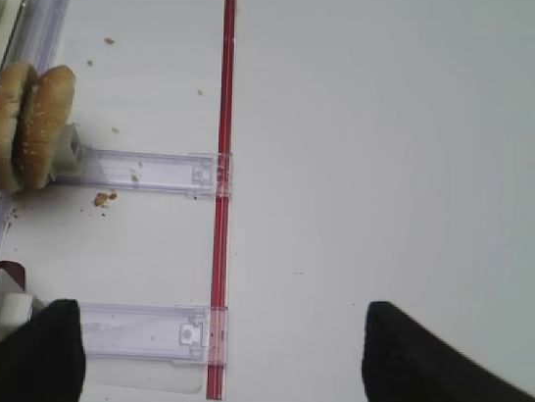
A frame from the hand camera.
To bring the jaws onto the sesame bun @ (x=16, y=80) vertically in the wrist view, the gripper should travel 3.5 centimetres up.
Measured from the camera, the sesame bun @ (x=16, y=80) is 30.8 centimetres away.
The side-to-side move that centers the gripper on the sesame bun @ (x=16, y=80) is 13.1 centimetres to the left.
